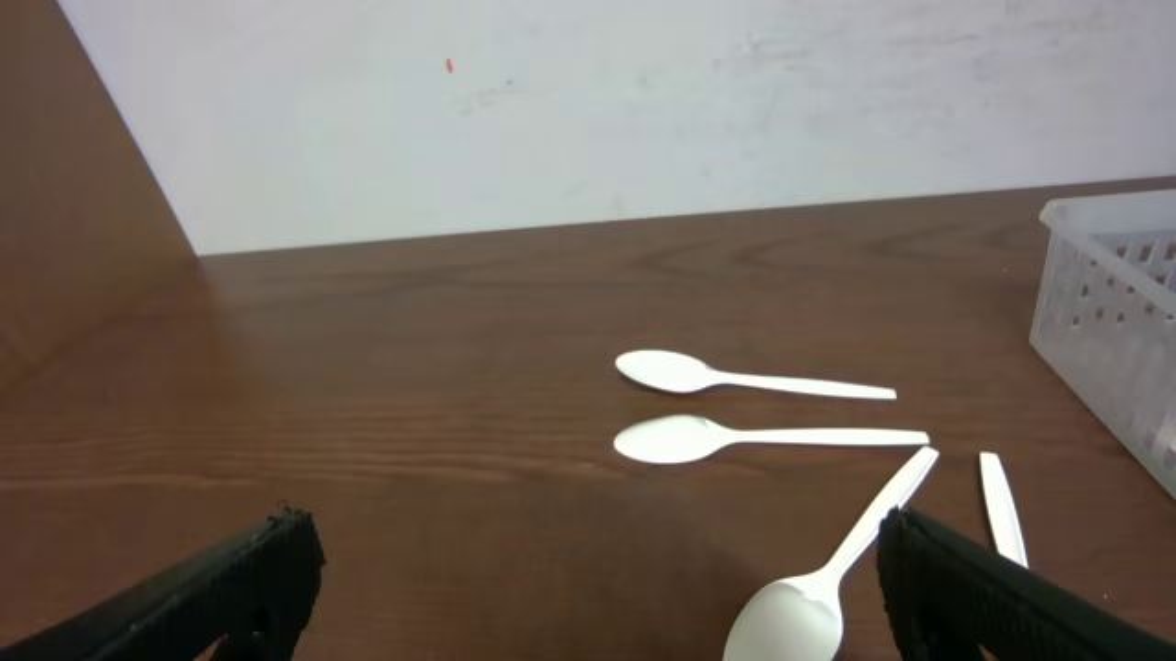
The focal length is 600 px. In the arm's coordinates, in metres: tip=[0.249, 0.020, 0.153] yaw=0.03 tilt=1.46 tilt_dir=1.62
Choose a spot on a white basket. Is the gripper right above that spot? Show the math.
White basket: at (1112, 314)
Where the gripper would land: below the picture
Error right in the picture ≈ 0.246 m
Error up in the picture ≈ 0.188 m
Picture right, in the arm's axes = (cos(yaw), sin(yaw)) = (cos(0.03), sin(0.03)) = (1.000, 0.030)
Picture up, in the arm's axes = (-sin(yaw), cos(yaw)) = (-0.030, 1.000)
Move = error right × picture right + error up × picture up = 0.246 × (1.000, 0.030) + 0.188 × (-0.030, 1.000) = (0.240, 0.195) m
New position = tip + move = (0.249, 0.020) + (0.240, 0.195) = (0.489, 0.215) m
Length of the move = √(0.240² + 0.195²) = 0.309 m
Lined up (within 0.02 m)? 0.309 ≥ 0.02, so no
